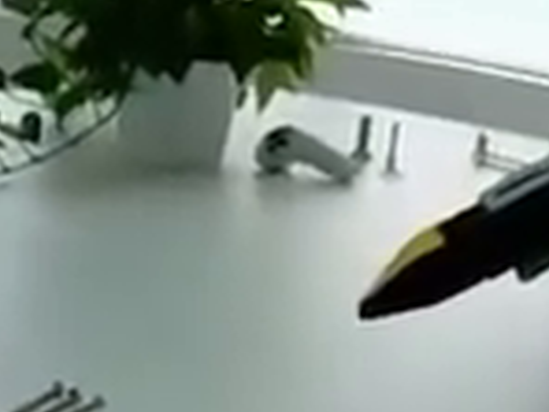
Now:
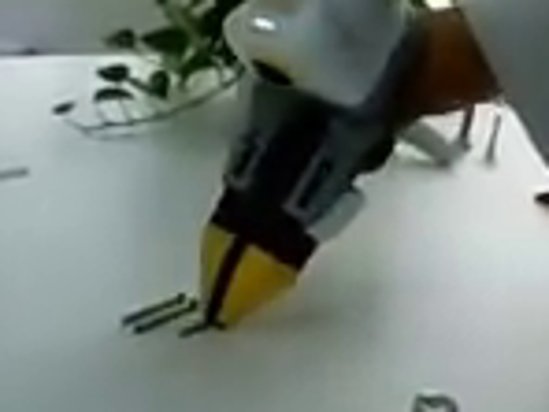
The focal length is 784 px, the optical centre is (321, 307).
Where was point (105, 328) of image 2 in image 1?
out of view
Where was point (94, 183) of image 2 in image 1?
out of view
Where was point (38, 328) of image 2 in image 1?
out of view
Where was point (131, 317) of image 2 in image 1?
out of view
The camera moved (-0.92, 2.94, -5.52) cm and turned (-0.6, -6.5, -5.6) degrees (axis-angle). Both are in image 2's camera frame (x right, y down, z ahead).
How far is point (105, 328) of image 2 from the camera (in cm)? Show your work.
In image 1: out of view, so can't triangulate
Depth by eye: about 38.2 cm
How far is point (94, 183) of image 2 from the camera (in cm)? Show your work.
In image 1: out of view, so can't triangulate
Depth by eye: about 61.9 cm
